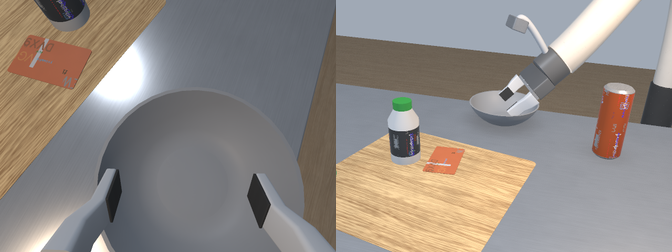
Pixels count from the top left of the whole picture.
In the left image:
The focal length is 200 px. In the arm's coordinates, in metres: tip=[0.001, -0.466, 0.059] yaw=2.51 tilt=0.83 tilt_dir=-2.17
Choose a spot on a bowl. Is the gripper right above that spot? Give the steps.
Bowl: at (195, 173)
Spot straight below the gripper: (183, 183)
Error right in the image ≈ 0.010 m
Error up in the image ≈ 0.008 m
Image right, in the arm's axes = (cos(yaw), sin(yaw)) = (cos(2.51), sin(2.51)) = (-0.807, 0.590)
Image up, in the arm's axes = (-sin(yaw), cos(yaw)) = (-0.590, -0.807)
Move = error right × image right + error up × image up = 0.010 × (-0.807, 0.590) + 0.008 × (-0.590, -0.807) = (-0.013, -0.001) m
Goal = tip + move = (0.001, -0.466) + (-0.013, -0.001) = (-0.012, -0.467) m
Distance to move = √((-0.013)² + (-0.001)²) = 0.013 m
Lined up (within 0.02 m)? 0.013 < 0.02, so yes
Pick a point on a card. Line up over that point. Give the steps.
Card: at (50, 61)
Spot straight below the gripper: (183, 183)
Error right in the image ≈ -0.156 m
Error up in the image ≈ 0.131 m
Image right, in the arm's axes = (cos(yaw), sin(yaw)) = (cos(2.51), sin(2.51)) = (-0.807, 0.590)
Image up, in the arm's axes = (-sin(yaw), cos(yaw)) = (-0.590, -0.807)
Move = error right × image right + error up × image up = -0.156 × (-0.807, 0.590) + 0.131 × (-0.590, -0.807) = (0.049, -0.198) m
Goal = tip + move = (0.001, -0.466) + (0.049, -0.198) = (0.050, -0.664) m
Distance to move = √(0.049² + (-0.198)²) = 0.204 m
Already lined up (within 0.02 m)? 0.204 ≥ 0.02, so no
